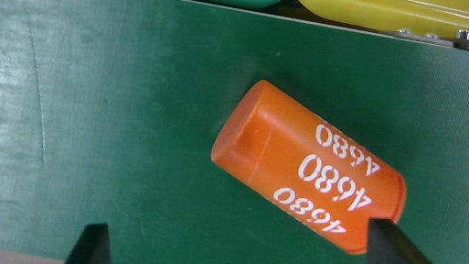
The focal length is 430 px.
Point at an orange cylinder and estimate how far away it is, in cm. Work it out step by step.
Pixel: (273, 145)
Endpoints: (285, 210), (338, 131)
Span in the image = √((338 − 285)² + (210 − 131)²) = 95 px
Real span ≈ 4.4 cm
Distance = focal length × real span ÷ span in the image = 430 × 4.4 ÷ 95 = 19.9 cm
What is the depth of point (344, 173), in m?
0.187
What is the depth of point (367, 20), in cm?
25.3
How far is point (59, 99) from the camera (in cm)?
21.9
